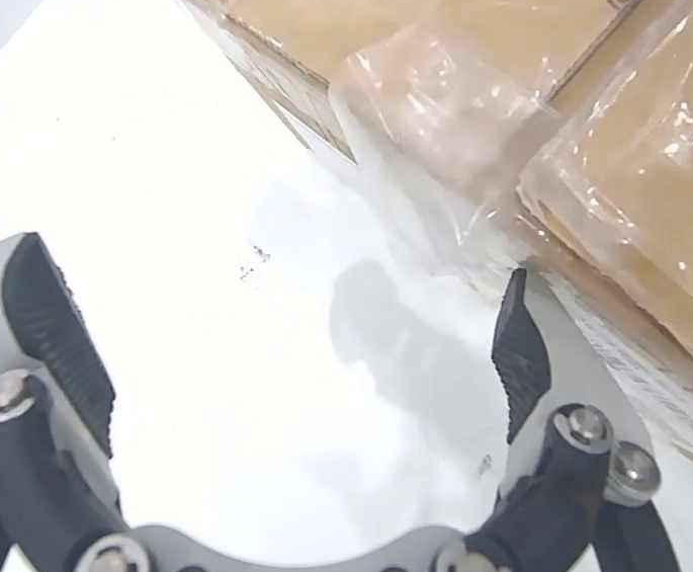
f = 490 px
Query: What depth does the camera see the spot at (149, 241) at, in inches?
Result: 11.9
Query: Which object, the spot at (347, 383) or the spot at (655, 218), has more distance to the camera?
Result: spot at (347, 383)
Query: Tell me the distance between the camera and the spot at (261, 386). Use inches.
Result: 11.1
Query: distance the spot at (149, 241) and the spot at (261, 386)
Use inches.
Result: 4.7
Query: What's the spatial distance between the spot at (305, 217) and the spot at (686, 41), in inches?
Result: 8.4
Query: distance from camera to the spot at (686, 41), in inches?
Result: 3.6
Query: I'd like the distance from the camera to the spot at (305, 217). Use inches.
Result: 11.2
